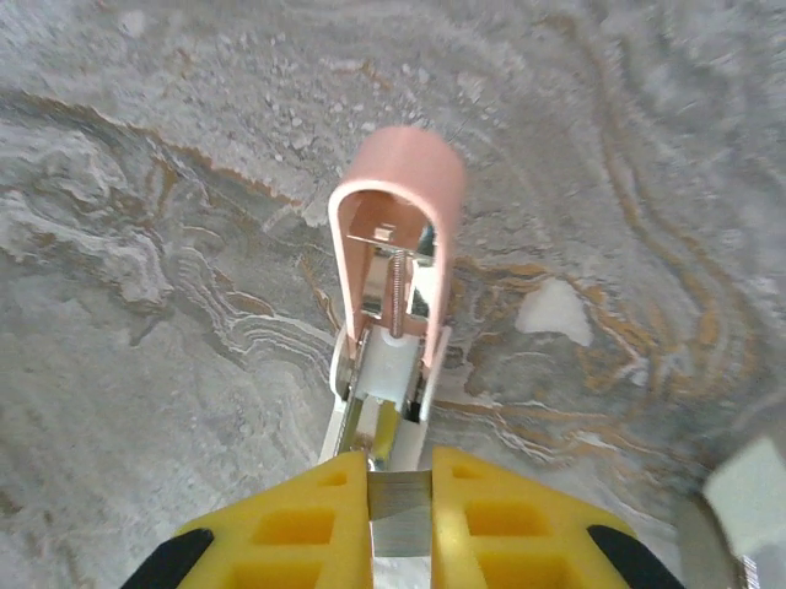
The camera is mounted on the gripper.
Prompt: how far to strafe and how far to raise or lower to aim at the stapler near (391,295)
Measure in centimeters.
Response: left: 0 cm, up: 2 cm

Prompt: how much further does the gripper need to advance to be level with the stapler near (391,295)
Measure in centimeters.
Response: around 4 cm

